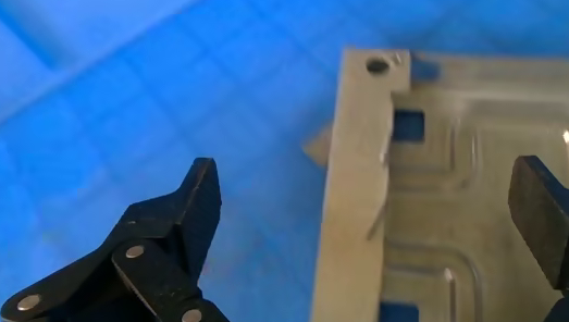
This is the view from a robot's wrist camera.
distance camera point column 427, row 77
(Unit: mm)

224 mm.

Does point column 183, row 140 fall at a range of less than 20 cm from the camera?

Nope.

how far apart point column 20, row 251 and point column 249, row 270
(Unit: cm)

12.0 cm.

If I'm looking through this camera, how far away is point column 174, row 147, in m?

0.262 m.

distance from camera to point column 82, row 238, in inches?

9.7 in.

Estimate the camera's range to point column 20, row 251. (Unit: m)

0.250 m.

